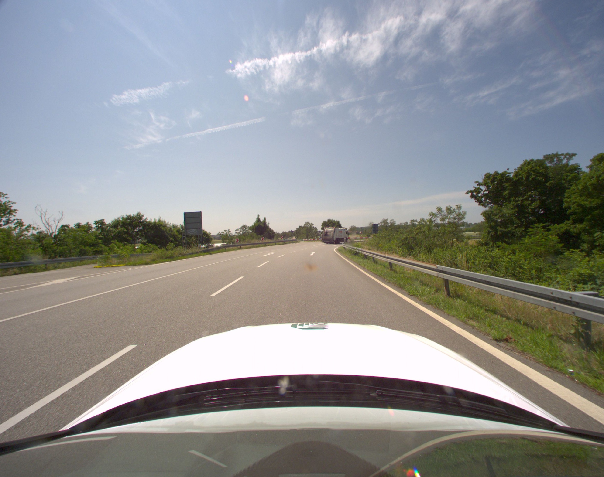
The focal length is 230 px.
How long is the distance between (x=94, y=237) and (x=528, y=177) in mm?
56227

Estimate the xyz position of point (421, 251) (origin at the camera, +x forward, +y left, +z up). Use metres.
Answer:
(15.94, -8.15, -1.01)

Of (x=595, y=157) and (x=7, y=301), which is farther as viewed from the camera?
(x=595, y=157)

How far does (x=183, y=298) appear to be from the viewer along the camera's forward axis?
5.81m

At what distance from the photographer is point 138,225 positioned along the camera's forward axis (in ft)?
120

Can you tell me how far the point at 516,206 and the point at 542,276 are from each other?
3655 centimetres

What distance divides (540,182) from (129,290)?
47.0 m

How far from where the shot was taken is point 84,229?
2341cm

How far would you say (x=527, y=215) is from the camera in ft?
109

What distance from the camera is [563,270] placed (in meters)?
7.54

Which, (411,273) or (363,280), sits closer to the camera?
(363,280)

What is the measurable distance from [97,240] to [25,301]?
23.2 m

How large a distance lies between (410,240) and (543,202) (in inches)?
1273

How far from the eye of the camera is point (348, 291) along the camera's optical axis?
6.37m

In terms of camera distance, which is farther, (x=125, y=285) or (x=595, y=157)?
(x=595, y=157)

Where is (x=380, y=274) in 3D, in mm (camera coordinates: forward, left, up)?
(9062, -2989, -1456)

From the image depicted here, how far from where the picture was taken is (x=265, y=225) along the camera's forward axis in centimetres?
5588

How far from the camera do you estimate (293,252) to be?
23.7m

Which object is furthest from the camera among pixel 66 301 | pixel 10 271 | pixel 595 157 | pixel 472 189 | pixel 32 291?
pixel 472 189

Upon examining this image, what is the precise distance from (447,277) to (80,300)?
9.36 m

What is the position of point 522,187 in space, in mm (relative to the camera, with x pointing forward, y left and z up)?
(38664, -36943, 8370)

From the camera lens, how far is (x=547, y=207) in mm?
33038

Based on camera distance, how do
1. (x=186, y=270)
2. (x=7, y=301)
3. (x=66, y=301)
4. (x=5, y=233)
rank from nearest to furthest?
(x=66, y=301) → (x=7, y=301) → (x=186, y=270) → (x=5, y=233)
